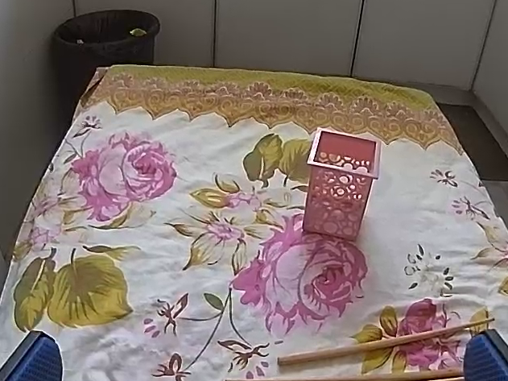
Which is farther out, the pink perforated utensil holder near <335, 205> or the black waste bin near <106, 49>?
black waste bin
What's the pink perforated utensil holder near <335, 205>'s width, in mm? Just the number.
69
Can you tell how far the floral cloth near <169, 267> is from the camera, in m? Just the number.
0.53
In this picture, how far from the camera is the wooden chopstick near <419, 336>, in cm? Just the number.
47
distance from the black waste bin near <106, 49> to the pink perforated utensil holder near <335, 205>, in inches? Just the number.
28
